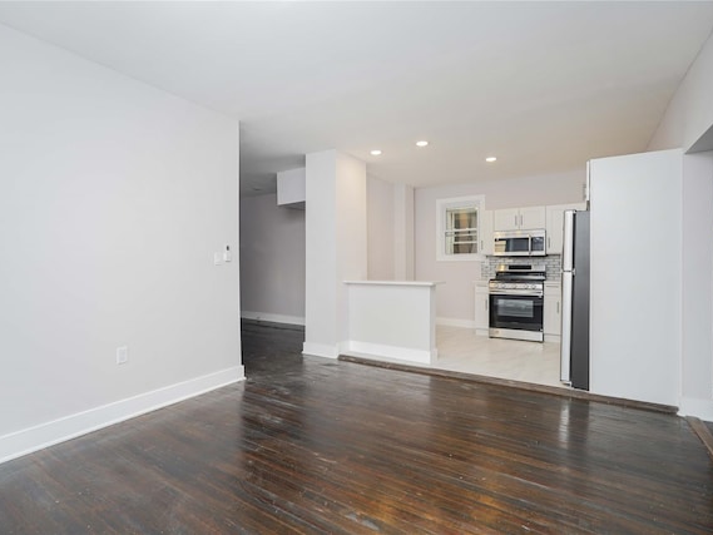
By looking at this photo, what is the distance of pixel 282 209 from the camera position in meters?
7.31

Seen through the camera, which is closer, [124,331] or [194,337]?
[124,331]

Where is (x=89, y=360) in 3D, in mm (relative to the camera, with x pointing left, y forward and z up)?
(1868, 2594, -648)

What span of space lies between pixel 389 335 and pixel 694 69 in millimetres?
3536

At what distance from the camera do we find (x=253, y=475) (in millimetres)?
2042

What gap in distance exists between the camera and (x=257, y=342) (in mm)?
5577

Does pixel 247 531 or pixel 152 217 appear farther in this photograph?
pixel 152 217

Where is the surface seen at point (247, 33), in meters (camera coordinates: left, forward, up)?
(0.68, 2.32, 1.45)

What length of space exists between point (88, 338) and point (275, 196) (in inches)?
203

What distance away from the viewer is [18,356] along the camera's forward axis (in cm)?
225

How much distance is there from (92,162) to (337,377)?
2794mm

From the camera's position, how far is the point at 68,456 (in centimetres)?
223

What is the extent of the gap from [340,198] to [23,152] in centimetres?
306

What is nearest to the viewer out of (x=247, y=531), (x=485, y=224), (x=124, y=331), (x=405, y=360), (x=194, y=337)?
(x=247, y=531)

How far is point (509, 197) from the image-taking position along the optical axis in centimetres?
643

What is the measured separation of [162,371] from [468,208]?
5.64 meters

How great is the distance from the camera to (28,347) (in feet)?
7.51

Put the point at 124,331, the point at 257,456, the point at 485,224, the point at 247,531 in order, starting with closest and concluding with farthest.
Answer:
the point at 247,531, the point at 257,456, the point at 124,331, the point at 485,224

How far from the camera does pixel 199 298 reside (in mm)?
3390

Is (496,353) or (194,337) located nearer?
(194,337)

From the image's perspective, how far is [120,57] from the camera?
2569 mm

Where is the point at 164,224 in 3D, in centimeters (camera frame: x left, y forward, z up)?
(159, 310, 35)

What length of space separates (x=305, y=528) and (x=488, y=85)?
3.21 metres
